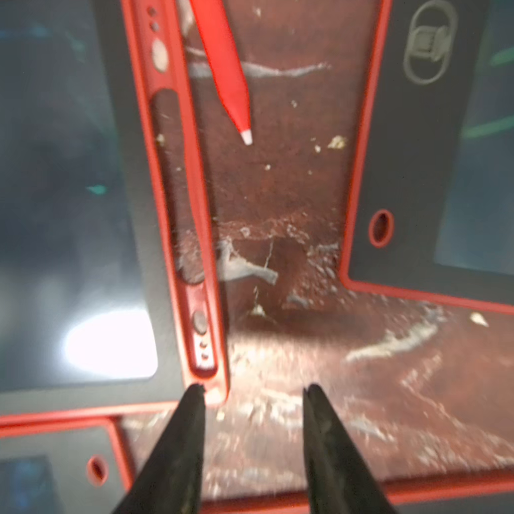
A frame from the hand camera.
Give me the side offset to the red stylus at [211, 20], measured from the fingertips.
13mm left
